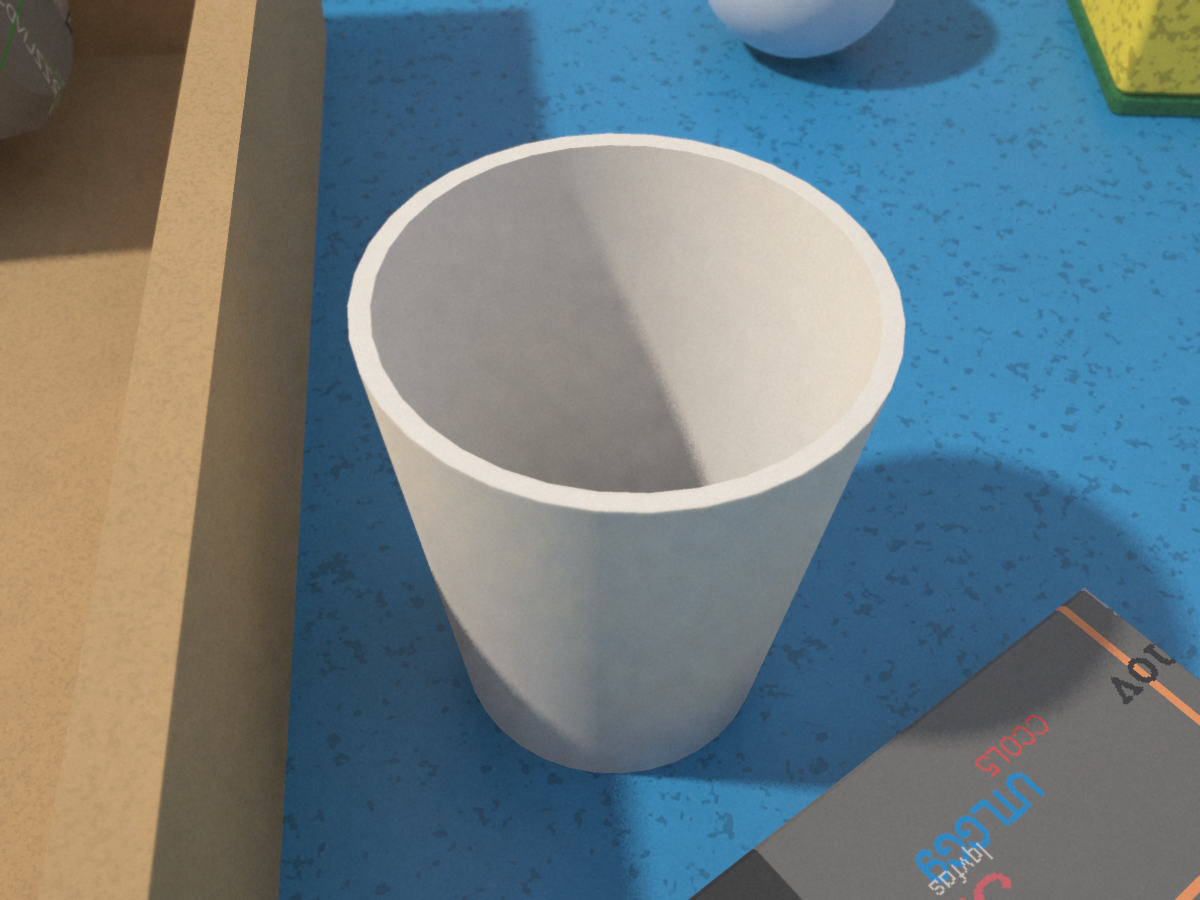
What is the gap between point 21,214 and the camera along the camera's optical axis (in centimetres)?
32.6

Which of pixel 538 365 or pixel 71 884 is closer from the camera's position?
pixel 71 884

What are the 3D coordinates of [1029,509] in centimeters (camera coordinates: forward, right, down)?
(27.5, 8.6, 1.2)

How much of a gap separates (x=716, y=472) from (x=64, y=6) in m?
0.20

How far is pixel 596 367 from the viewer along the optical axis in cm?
23.9

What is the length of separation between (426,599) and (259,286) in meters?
0.07

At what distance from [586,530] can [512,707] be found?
0.218 feet

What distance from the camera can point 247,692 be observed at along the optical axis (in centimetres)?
20.3

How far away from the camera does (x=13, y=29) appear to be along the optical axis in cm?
29.6

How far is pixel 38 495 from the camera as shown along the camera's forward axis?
26.9 cm

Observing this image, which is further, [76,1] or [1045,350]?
[76,1]

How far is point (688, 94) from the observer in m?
0.37

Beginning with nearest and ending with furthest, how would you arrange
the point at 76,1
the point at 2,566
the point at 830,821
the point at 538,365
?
the point at 830,821 < the point at 538,365 < the point at 2,566 < the point at 76,1

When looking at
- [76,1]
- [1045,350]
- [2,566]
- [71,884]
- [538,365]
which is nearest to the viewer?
[71,884]

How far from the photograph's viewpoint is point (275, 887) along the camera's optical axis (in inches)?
8.51

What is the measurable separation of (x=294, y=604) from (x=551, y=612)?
0.277 ft

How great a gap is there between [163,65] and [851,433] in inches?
10.45

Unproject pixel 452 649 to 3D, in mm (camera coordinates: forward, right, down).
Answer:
(250, -27, 36)

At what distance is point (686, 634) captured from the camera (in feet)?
0.63

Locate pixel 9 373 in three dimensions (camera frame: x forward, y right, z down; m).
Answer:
(0.291, -0.125, -0.016)

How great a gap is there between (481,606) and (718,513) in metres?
0.05

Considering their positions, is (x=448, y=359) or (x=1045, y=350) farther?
(x=1045, y=350)

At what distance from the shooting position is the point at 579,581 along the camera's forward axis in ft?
0.59
